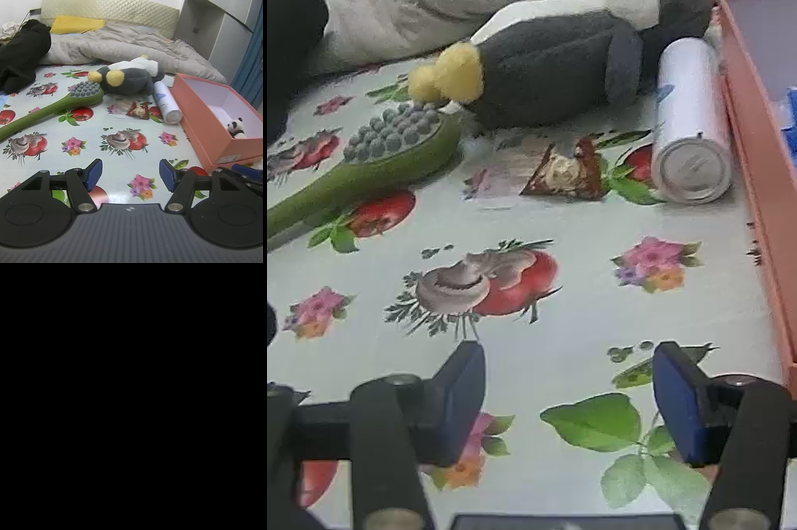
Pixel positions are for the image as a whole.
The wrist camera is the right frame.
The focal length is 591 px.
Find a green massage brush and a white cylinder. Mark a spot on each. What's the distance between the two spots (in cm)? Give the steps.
Green massage brush: pixel (305, 198), depth ≈ 50.2 cm
White cylinder: pixel (688, 136), depth ≈ 39.7 cm
Gap across the image ≈ 32.5 cm
Depth gap = 50.2 - 39.7 = 10.5 cm
Total distance = sqrt(gap across the image^2 + depth gap^2) = sqrt(32.5^2 + 10.5^2) = 34.2 cm
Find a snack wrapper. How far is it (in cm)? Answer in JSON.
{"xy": [567, 175], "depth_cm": 45.1}
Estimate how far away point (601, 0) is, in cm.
54.5
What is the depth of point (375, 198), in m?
0.523
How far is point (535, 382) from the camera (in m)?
0.319
